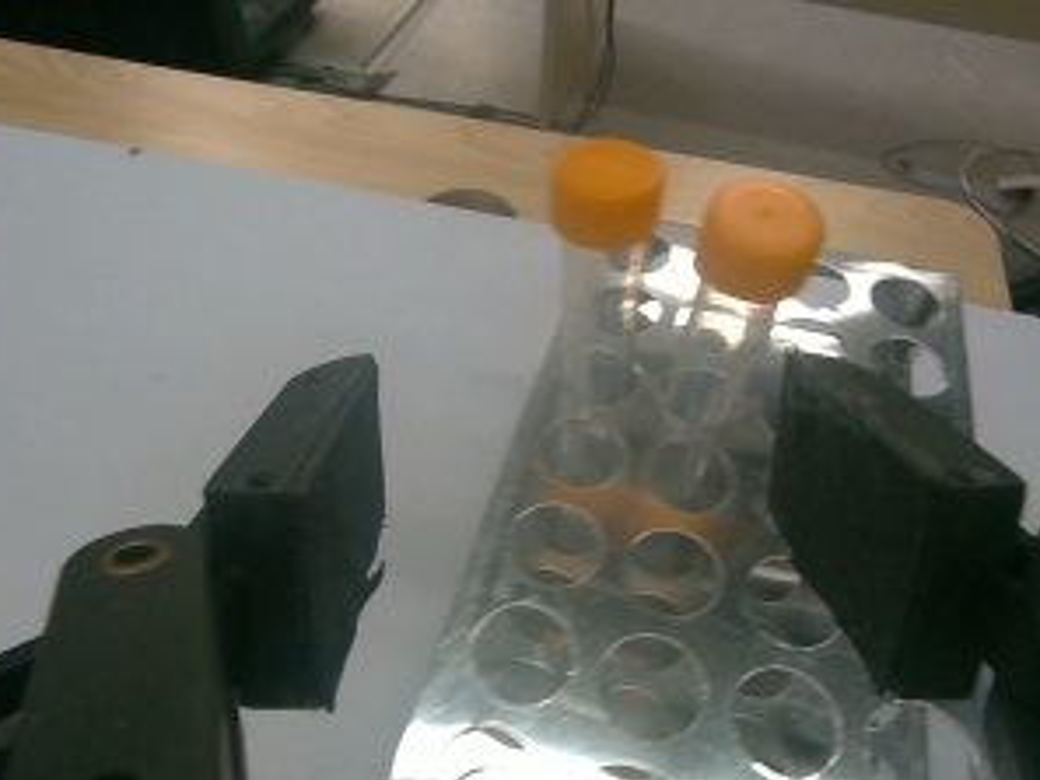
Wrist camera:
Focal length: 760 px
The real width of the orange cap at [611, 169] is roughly 2 cm.
